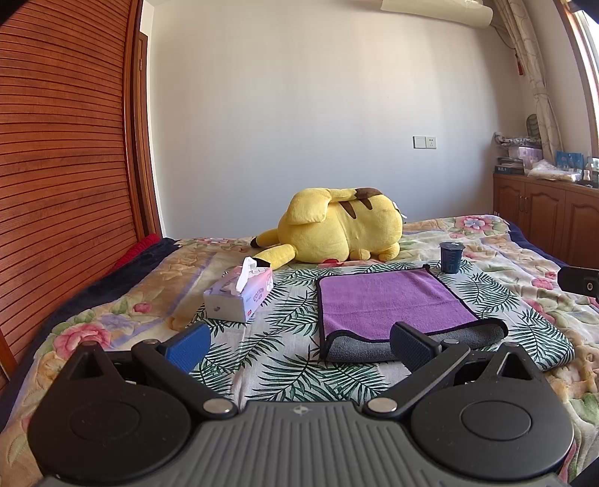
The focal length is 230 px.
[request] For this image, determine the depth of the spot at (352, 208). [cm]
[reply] about 65.5 cm
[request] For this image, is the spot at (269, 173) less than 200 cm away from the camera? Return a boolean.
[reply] true
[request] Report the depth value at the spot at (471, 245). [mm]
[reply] about 567 mm
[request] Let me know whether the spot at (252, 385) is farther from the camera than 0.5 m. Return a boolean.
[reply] false
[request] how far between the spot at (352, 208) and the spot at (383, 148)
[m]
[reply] about 0.824 m
